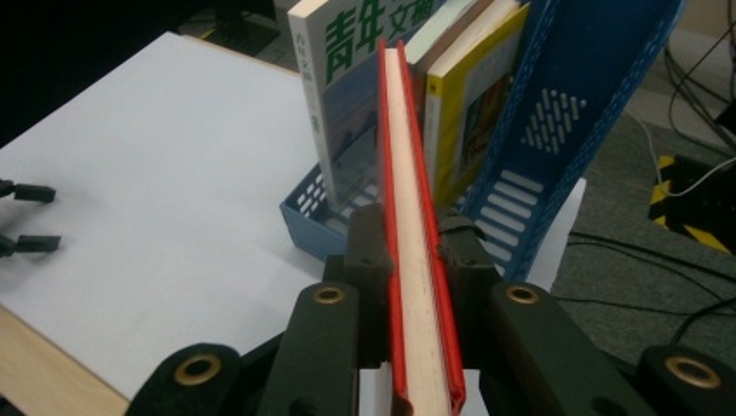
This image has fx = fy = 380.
In the actual world, the surface at x=361, y=271 is how far from the surface at x=354, y=198 in centimetres? Tell me briefly.

Close to 43.1 centimetres.

What depth does the camera see the surface at x=361, y=271 at in centimetres? Tell me briefly.

Approximately 7.6 centimetres.

From the camera, how far is the surface at x=354, y=198 in centimetres? Tell me briefly.

About 50.6 centimetres from the camera.

Find the difference in distance from the camera, the surface at x=629, y=139 versus the surface at x=710, y=19. [centimetres] Answer in a sentence.

That's about 23.5 centimetres.

Compute the norm of the vector from the surface at x=349, y=130 to the surface at x=629, y=139. [centimetres] Tell me briefly.

146.6 centimetres or so.

camera to the surface at x=500, y=260 distance pls
[centimetres] Tell me briefly.

Approximately 45.3 centimetres.

Check whether the surface at x=381, y=255 lies at a greater depth than the surface at x=349, y=130.

no

